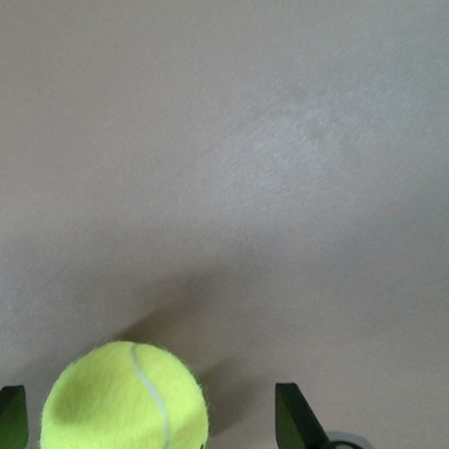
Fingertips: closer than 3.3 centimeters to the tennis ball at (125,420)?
yes
